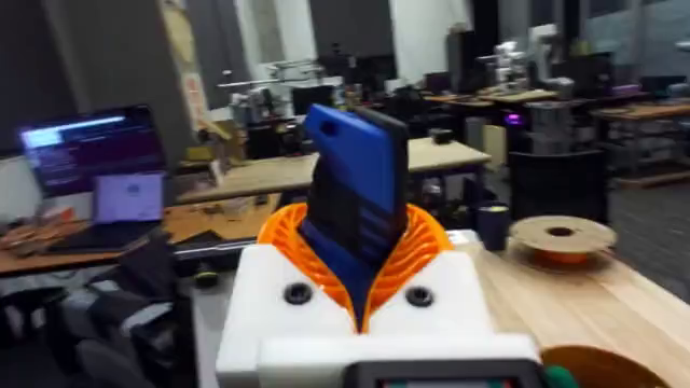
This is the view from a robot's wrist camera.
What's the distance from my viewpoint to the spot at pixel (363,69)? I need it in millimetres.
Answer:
6276
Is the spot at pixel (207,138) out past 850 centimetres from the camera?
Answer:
no
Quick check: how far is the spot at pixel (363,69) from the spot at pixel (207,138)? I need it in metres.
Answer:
3.286
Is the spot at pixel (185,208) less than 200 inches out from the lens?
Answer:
yes
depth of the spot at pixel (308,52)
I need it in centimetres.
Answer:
640.1
